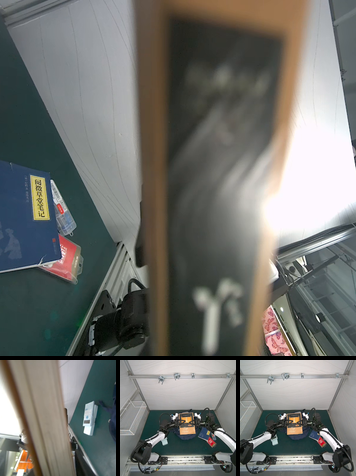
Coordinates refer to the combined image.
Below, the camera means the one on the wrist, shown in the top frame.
Range to the blue book at (x=14, y=216)?
Answer: Its depth is about 35.2 centimeters.
Is the blue book at (x=14, y=216) positioned to the left or right of the gripper in this frame?
Answer: Easy: left.
